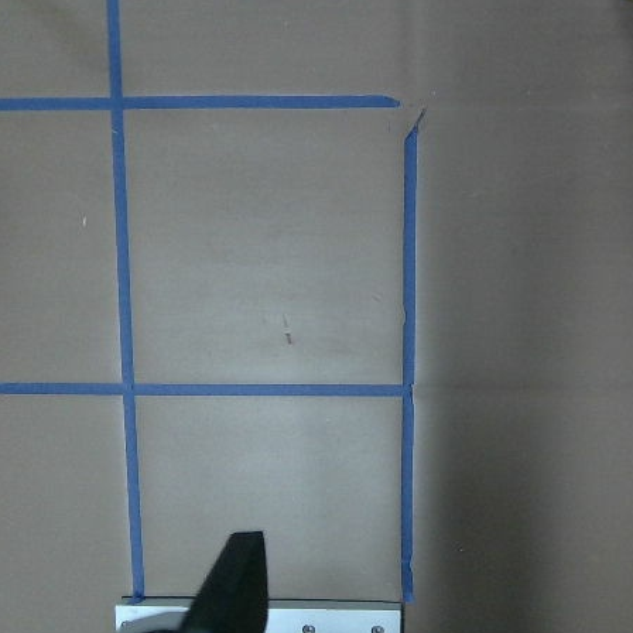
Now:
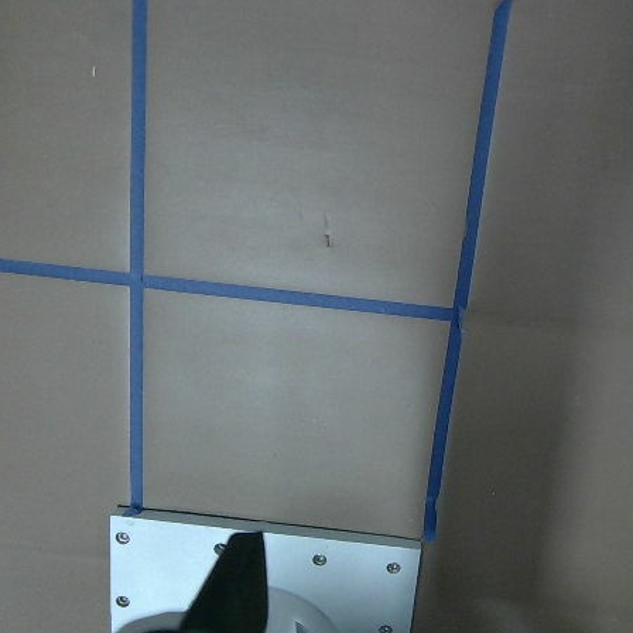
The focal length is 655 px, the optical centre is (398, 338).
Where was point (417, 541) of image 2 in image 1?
[397, 604]
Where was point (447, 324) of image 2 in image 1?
[399, 399]
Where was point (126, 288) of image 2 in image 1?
[119, 397]
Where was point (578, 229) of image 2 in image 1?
[500, 306]
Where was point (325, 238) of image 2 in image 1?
[286, 336]
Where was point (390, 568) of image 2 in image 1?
[375, 632]
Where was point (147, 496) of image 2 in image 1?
[148, 585]
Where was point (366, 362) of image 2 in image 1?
[333, 440]
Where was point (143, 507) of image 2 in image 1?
[145, 596]
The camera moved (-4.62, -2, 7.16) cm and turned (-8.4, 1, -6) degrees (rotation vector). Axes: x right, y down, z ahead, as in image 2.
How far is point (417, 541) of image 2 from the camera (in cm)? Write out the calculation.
Same point in image 1: (397, 604)
Lens distortion: small
Corrected for the turn = (397, 604) rotated by (8.4, -1, 6) degrees = (364, 496)
Parallax in x = 364 - 417 = -53 px
Pixels from centre = 364 - 398 = -34 px
Depth = (focal length * move right - pixels from centre * move ahead) / parallax = (655 * (-4.62) - (-34) * 7.16) / (-53) = (-3026.1 - (-243.44)) / (-53) = -2782.66 / (-53) = 52.5 cm
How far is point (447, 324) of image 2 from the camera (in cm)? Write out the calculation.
Same point in image 1: (399, 399)
Lens distortion: small
Corrected for the turn = (399, 399) rotated by (8.4, -1, 6) degrees = (386, 302)
Parallax in x = 386 - 447 = -61 px
Pixels from centre = 386 - 398 = -12 px
Depth = (focal length * move right - pixels from centre * move ahead) / parallax = (655 * (-4.62) - (-12) * 7.16) / (-61) = (-3026.1 - (-85.92)) / (-61) = -2940.18 / (-61) = 48.2 cm
